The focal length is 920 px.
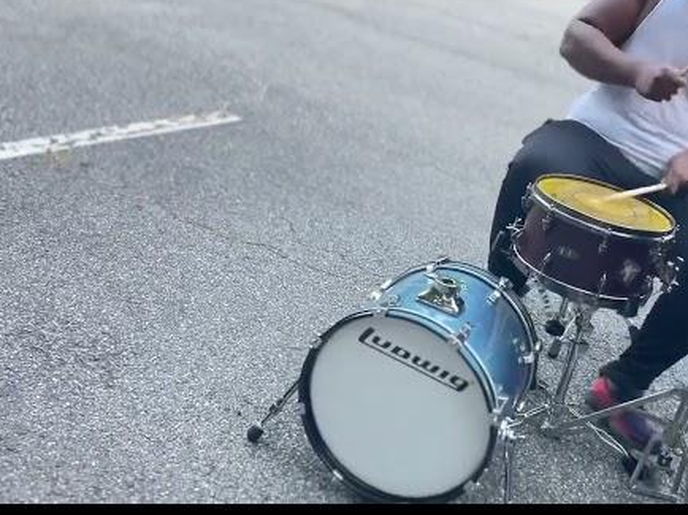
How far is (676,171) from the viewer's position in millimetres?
2822

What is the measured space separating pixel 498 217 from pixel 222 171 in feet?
5.90

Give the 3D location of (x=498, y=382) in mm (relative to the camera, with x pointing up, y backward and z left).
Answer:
(-309, -2281, -382)

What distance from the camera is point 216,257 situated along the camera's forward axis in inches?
142

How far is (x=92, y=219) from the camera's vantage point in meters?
3.70

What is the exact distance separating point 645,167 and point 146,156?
7.85 feet

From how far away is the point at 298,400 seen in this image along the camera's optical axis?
2587mm

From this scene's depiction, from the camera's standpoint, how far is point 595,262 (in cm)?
240

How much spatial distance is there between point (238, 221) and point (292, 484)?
5.49ft

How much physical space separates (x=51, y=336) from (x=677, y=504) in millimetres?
1954

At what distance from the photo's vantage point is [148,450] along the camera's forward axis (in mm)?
2516

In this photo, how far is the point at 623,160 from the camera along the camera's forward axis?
306 cm

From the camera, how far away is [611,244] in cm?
238

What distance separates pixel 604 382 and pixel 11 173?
255cm

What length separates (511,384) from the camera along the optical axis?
237cm

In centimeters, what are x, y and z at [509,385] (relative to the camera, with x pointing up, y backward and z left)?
(-33, -235, -42)

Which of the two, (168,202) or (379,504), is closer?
(379,504)

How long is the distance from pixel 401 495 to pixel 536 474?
1.75 feet

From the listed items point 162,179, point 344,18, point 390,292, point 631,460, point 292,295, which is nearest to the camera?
point 390,292

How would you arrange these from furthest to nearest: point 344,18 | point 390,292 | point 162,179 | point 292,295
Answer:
1. point 344,18
2. point 162,179
3. point 292,295
4. point 390,292

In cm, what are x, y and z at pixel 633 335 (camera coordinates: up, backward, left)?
(-25, -298, -94)

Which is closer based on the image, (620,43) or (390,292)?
(390,292)
